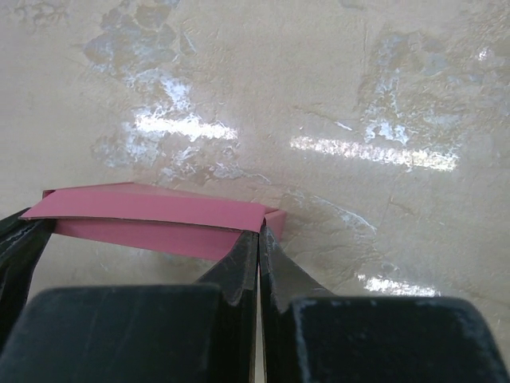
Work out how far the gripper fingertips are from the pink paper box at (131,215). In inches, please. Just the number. 2.5
